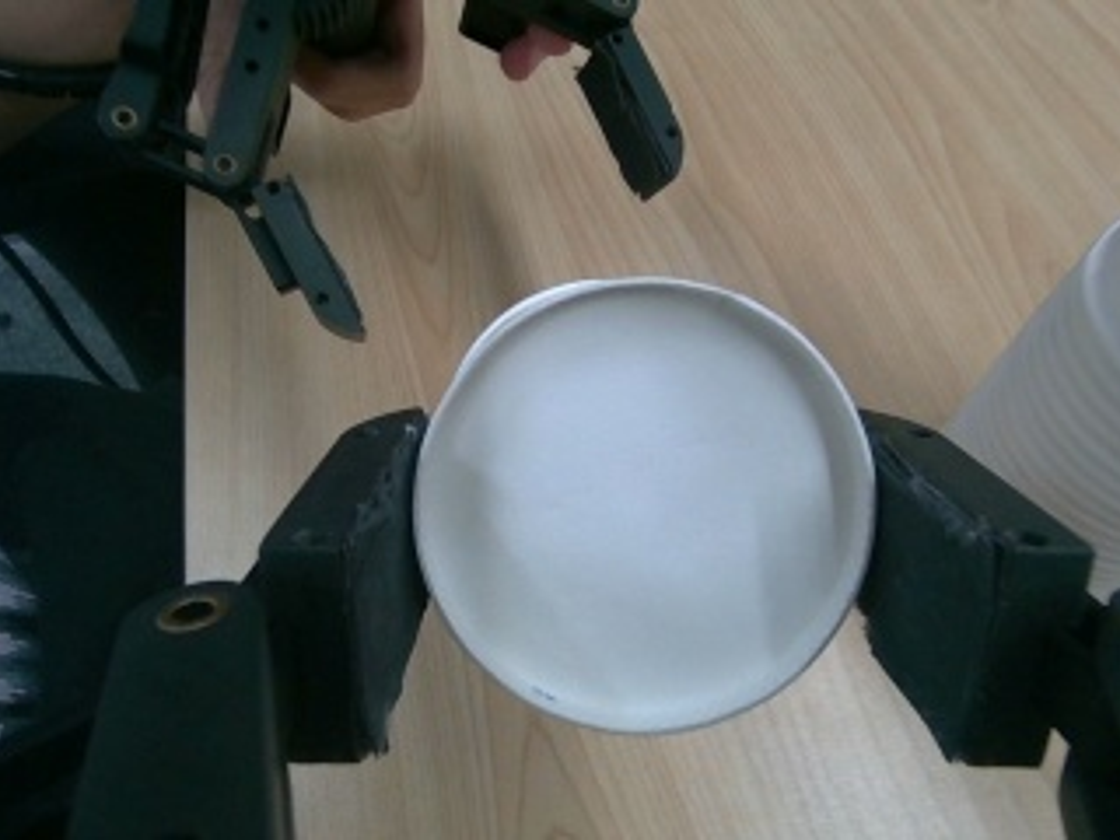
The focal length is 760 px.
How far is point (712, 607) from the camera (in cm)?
8.8
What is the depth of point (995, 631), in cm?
7.1
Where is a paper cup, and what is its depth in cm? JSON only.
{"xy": [645, 495], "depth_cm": 9.0}
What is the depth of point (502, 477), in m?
0.089
